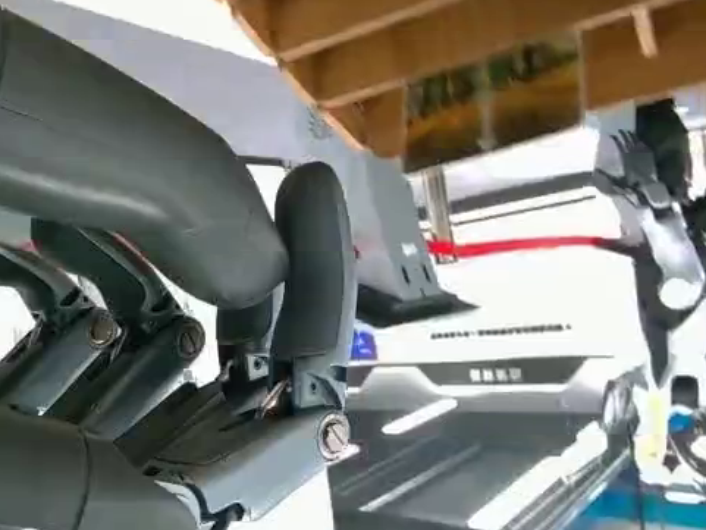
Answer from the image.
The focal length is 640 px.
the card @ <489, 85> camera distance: 20cm
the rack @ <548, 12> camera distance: 19cm
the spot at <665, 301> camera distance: 181cm
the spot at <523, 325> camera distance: 780cm
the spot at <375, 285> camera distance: 154cm
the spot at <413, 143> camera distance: 20cm
